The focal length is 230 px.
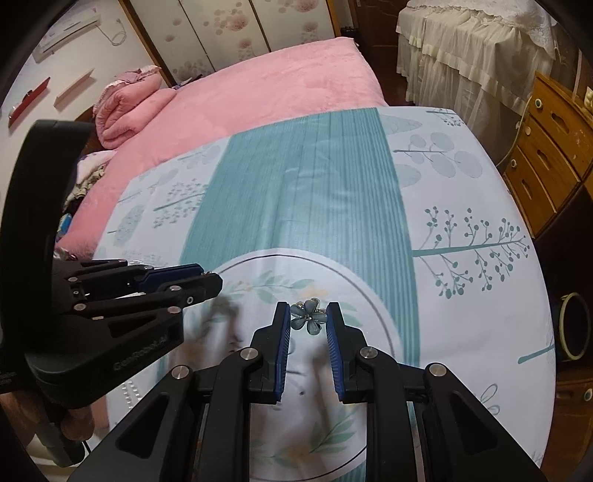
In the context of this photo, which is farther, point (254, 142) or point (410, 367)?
point (254, 142)

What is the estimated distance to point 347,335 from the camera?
9.2 cm

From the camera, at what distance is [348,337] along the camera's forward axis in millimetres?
91

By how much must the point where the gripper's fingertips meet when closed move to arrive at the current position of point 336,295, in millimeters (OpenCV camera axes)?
(21, -7, 38)

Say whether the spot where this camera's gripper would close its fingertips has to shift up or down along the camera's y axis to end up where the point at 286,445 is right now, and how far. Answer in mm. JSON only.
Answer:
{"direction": "down", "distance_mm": 101}

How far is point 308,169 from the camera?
0.237 m

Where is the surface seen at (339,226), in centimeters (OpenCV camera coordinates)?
(2.8, -2.5, 19.4)

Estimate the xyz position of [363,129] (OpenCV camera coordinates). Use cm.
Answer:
(7.2, -16.0, 25.2)

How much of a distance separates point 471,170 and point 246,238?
25.2 centimetres

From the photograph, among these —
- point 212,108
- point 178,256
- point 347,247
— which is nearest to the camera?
point 347,247

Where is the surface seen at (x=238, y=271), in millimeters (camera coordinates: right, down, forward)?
(-61, 15, 198)

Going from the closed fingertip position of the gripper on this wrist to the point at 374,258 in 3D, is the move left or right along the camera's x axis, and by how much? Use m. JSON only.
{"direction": "right", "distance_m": 0.052}

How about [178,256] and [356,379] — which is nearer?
[356,379]

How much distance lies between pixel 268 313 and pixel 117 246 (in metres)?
0.314

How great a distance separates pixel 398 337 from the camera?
0.466 feet

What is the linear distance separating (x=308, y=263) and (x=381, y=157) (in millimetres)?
142

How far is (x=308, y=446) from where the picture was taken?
118mm

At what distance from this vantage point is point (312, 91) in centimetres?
59.6

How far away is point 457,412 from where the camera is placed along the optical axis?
0.048 metres

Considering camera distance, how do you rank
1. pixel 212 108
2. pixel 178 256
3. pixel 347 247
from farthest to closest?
pixel 212 108 > pixel 178 256 > pixel 347 247

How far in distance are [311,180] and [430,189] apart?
12.1 cm

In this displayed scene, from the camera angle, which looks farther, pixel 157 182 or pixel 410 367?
pixel 157 182

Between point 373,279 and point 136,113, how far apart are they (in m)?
1.926

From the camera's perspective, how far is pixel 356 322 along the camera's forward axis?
0.154m

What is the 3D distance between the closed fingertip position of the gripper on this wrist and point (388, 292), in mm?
66

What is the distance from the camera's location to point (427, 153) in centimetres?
21.1

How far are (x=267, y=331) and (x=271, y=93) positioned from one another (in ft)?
2.814
